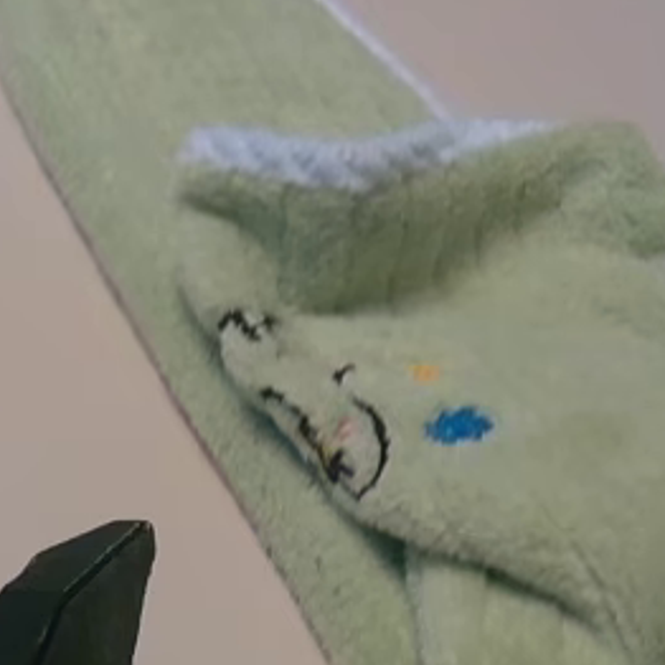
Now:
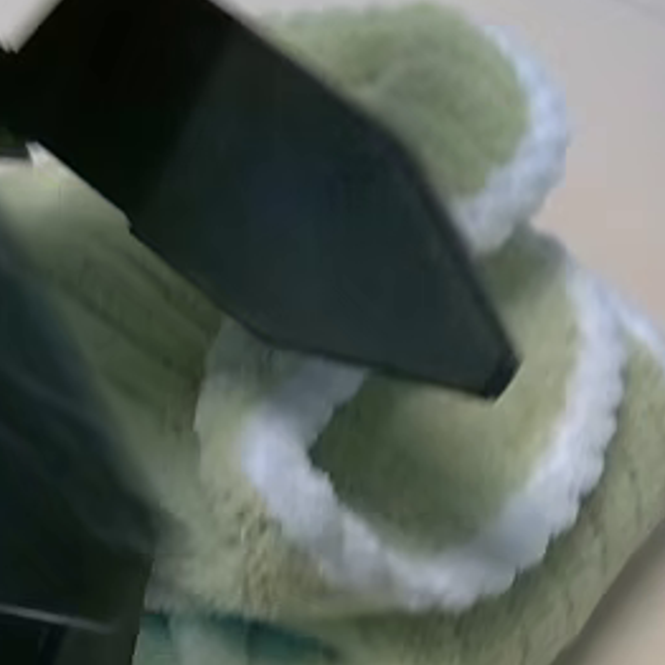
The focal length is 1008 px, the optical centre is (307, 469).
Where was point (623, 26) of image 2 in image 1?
out of view
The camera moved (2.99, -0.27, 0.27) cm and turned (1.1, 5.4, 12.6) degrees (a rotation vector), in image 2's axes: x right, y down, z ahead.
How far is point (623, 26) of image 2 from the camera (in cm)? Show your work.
In image 1: out of view, so can't triangulate
Depth ~ 43.6 cm
